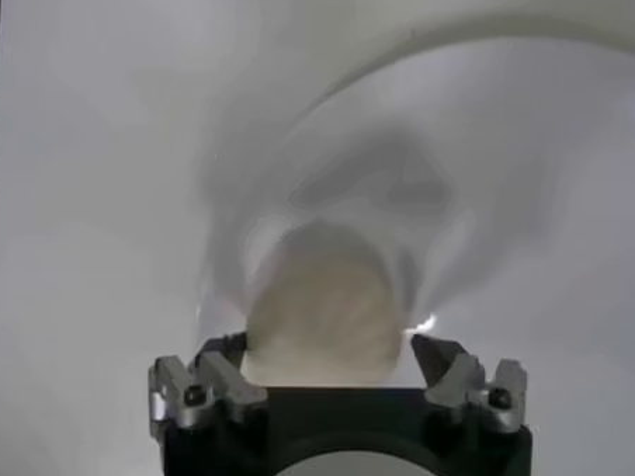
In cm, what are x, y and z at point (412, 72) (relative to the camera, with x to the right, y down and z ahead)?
(4.6, -8.1, 22.9)

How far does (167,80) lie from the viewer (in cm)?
26.2

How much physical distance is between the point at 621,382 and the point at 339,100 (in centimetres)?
20.5

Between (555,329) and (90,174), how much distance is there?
27.0 centimetres

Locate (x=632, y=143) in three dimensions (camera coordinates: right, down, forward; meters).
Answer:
(0.155, -0.046, 0.230)

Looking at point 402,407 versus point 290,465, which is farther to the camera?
point 402,407

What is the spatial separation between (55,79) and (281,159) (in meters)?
0.148

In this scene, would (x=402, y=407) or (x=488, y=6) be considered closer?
(x=402, y=407)

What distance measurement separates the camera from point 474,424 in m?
0.149

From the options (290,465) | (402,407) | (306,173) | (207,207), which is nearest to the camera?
(290,465)

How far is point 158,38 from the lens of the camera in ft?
0.860

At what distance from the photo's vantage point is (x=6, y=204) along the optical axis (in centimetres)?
27.1

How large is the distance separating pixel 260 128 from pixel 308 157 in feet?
0.131

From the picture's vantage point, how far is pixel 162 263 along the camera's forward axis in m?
0.264

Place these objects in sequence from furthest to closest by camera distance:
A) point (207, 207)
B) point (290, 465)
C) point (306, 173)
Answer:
point (207, 207), point (306, 173), point (290, 465)

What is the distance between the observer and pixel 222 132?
0.854 ft

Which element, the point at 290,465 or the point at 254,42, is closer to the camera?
the point at 290,465

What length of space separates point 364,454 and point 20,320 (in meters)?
0.237

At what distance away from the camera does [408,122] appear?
0.778ft

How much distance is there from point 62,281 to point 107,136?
88 millimetres

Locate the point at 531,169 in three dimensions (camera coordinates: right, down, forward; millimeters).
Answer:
(109, -35, 239)

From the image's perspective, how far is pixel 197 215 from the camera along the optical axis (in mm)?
262

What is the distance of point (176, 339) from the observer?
0.868 ft
